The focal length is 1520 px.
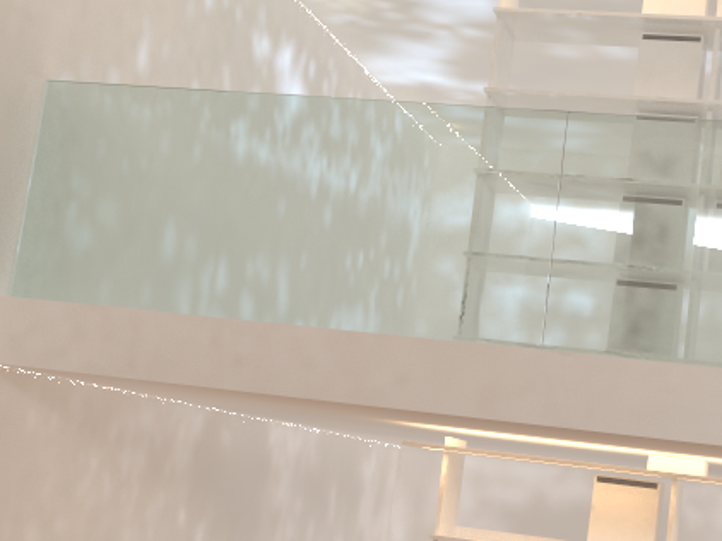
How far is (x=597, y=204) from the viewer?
4657 millimetres

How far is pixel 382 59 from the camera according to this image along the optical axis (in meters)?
8.42

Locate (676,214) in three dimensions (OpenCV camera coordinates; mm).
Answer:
(962, -169, 4581)

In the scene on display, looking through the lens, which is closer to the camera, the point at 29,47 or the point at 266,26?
the point at 29,47

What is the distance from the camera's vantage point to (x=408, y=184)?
484cm

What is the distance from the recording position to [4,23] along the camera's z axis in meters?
5.00

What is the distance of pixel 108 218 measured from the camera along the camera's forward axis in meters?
5.12

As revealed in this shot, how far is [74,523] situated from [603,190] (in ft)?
8.06

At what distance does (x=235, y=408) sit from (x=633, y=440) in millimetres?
2268

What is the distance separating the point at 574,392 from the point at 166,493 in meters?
2.63

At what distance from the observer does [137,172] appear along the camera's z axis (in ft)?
16.8

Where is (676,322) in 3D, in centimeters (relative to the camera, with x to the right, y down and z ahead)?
(95, 16, 453)

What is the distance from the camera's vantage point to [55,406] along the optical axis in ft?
18.3

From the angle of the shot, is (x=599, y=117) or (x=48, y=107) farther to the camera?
(x=48, y=107)

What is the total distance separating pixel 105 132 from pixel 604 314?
1.81 metres

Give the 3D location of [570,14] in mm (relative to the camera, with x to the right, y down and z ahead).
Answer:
(820, -1001, 5875)

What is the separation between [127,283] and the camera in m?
5.06

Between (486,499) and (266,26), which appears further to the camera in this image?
(486,499)

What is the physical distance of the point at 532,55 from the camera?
795 centimetres

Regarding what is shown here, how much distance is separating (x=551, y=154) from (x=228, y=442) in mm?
2999

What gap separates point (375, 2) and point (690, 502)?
4.01 meters

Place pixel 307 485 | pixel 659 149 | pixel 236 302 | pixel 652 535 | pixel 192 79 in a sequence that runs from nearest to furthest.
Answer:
pixel 659 149 → pixel 236 302 → pixel 652 535 → pixel 192 79 → pixel 307 485

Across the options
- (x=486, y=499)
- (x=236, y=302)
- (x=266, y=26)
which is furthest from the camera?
(x=486, y=499)
